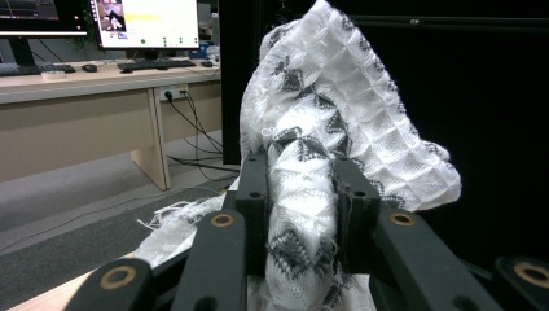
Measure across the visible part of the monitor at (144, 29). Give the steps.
Actual size ~ 57.5 cm
Edge pixels: (96, 29), (197, 29)
Size in pixels = 197 - 96 = 101 px
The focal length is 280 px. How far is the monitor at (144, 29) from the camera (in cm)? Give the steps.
Depth = focal length * actual size / size in pixels = 280 * 57.5 / 101 = 159.4 cm
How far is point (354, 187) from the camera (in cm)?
8.1
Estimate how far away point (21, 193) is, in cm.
171.5
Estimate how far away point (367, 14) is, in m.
1.07
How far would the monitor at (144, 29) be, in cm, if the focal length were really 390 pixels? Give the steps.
Depth = focal length * actual size / size in pixels = 390 * 57.5 / 101 = 222.0 cm
